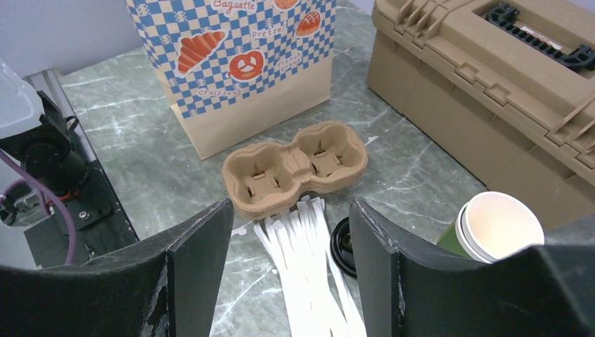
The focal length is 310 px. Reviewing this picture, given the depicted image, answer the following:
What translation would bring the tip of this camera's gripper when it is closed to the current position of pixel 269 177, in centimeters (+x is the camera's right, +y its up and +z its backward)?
(-4.7, 0.2, -33.1)

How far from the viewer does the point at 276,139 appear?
56.2 cm

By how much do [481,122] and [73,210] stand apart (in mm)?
635

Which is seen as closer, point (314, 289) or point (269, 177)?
point (314, 289)

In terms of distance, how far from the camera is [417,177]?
53.0cm

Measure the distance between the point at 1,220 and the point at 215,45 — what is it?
418 millimetres

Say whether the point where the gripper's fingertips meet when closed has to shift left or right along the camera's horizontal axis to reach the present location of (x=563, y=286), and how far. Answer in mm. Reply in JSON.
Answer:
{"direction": "right", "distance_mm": 34}

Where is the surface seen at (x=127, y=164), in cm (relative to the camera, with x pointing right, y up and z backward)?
(-30.2, 0.4, -52.1)

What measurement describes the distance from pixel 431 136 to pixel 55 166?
1.988ft

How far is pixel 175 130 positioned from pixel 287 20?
291mm

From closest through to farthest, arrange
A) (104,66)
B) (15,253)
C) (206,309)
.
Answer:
(206,309) < (15,253) < (104,66)

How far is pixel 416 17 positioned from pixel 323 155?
24.9 cm

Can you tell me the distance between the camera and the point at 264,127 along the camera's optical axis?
562mm

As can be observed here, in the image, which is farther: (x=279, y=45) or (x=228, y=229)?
(x=279, y=45)

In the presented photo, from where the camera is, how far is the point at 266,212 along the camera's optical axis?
42.3cm

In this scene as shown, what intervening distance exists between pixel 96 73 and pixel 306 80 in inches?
17.92

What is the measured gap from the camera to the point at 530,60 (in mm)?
377

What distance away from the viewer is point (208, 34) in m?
0.364

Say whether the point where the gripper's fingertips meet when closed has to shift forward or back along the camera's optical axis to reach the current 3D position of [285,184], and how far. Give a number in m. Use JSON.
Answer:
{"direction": "forward", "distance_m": 0.307}

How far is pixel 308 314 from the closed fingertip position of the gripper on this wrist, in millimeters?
309

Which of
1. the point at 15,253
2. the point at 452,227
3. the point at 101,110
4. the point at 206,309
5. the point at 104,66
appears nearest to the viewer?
the point at 206,309

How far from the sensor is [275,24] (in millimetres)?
411

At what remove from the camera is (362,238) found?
4.54 inches

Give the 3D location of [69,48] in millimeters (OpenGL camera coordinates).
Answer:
(-486, 246, -627)

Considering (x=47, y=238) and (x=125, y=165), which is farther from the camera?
(x=125, y=165)

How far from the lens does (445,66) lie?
43.4cm

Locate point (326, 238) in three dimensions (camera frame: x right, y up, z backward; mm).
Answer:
(35, -106, -454)
